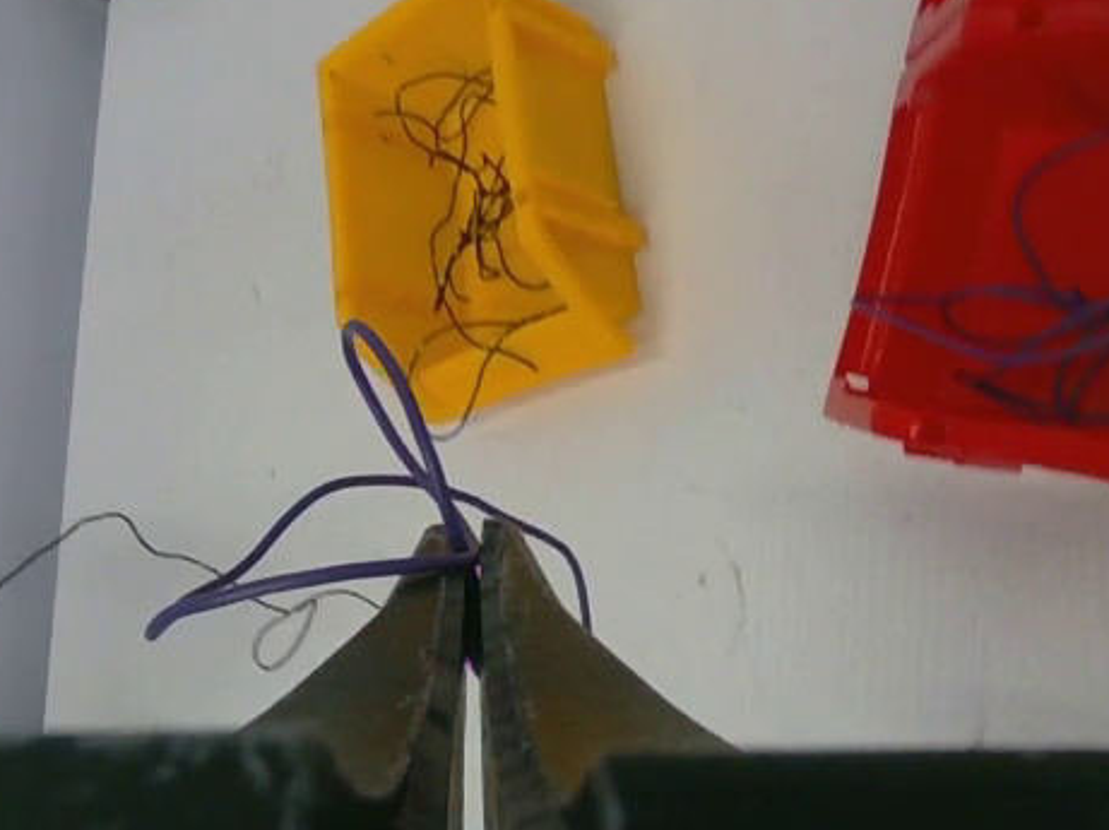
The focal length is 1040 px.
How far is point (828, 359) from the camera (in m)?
0.390
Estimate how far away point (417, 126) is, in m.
0.519
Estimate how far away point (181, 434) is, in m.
0.713
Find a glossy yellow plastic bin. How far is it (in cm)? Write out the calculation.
Location: (487, 232)
Endpoints: (330, 200), (612, 153)
Span in pixels = √((612 - 330)² + (200 - 153)²) = 286 px
Actual span ≈ 13.1 cm
Depth = focal length × actual span / span in pixels = 1040 × 13.1 / 286 = 47.6 cm
